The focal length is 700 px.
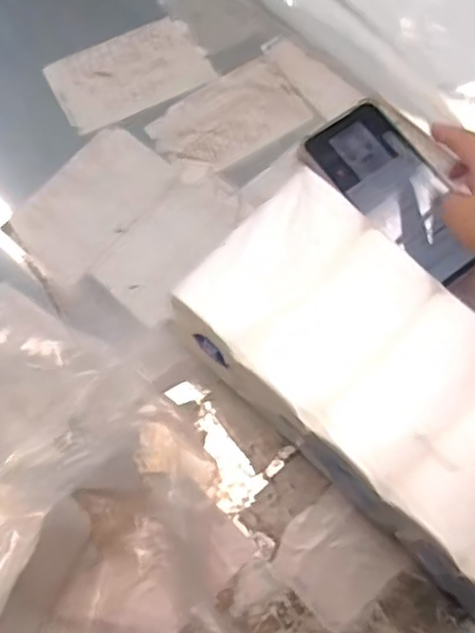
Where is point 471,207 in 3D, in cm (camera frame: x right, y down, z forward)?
(15.4, -7.2, 45.5)

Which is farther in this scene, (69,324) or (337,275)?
(69,324)

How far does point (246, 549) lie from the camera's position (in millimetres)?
472

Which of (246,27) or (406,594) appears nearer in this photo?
(406,594)

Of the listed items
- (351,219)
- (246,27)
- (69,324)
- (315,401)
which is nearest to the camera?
(315,401)

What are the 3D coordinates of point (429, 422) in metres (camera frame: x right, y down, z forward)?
(0.116, 0.064, 0.413)

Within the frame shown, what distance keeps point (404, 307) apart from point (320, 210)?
8.3 cm

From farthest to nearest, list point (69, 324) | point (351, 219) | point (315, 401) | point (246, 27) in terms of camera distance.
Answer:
point (246, 27), point (69, 324), point (351, 219), point (315, 401)

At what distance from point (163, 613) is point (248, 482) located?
103mm

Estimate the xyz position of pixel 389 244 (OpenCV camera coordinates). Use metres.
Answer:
(0.098, -0.046, 0.450)

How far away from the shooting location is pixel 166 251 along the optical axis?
540 mm

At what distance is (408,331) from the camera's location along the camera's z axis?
0.436 m

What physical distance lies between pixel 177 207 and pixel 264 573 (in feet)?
0.921

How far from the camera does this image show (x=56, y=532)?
18.25 inches

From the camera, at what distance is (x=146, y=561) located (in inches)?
18.36

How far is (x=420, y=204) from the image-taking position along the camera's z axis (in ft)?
1.793

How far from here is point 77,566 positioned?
1.546ft

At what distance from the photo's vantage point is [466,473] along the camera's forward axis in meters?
0.402

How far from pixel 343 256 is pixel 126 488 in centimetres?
21.7

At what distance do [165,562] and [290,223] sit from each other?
24.3 centimetres

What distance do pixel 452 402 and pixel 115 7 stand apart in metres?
0.447

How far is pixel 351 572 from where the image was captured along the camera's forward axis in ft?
1.543
